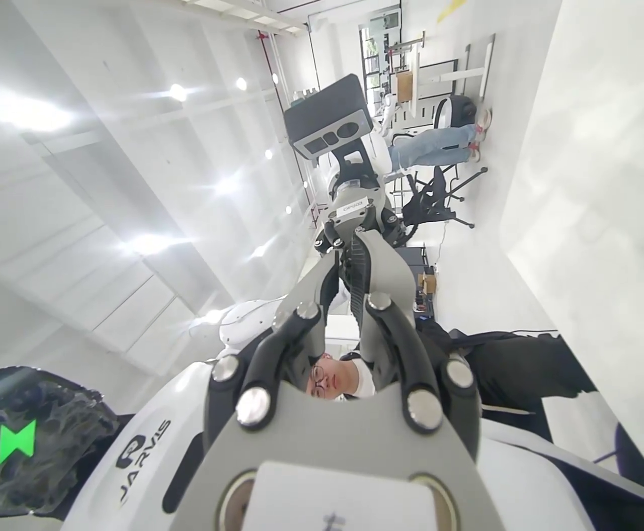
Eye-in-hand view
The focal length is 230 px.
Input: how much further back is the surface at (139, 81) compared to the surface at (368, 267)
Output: 318 centimetres
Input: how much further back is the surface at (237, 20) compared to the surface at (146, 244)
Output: 114 centimetres
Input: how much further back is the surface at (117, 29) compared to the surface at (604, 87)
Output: 281 centimetres
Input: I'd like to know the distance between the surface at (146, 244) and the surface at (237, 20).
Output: 483 centimetres
